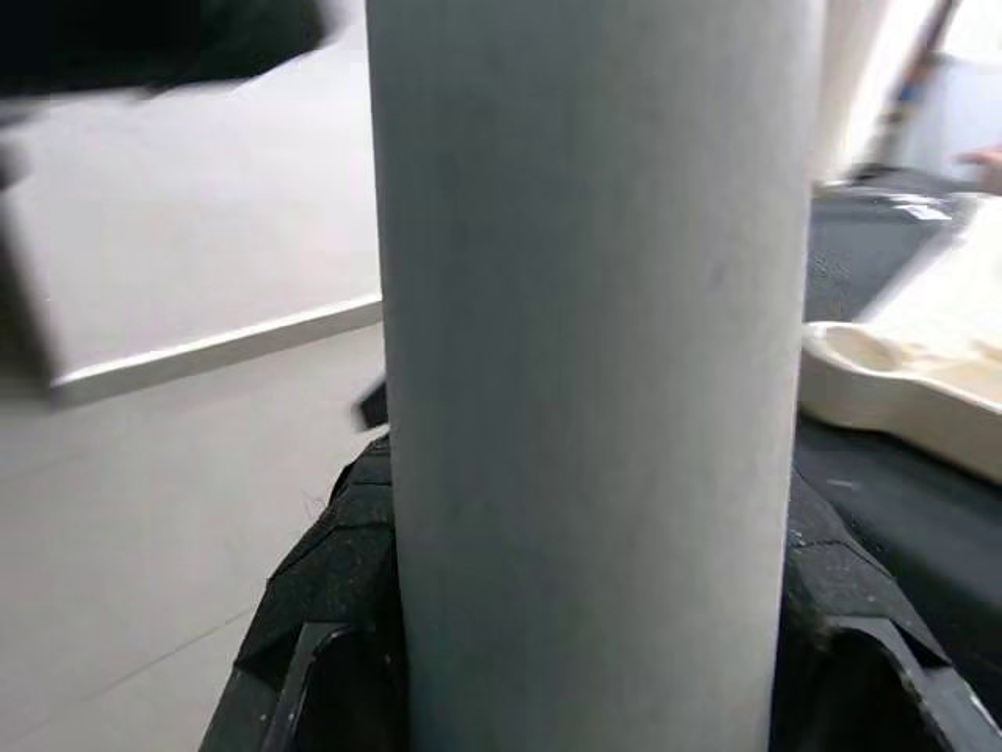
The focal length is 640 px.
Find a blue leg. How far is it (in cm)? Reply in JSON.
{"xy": [595, 376], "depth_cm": 5.2}
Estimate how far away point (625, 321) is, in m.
0.052
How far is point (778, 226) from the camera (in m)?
0.055
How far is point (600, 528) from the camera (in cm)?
5.3
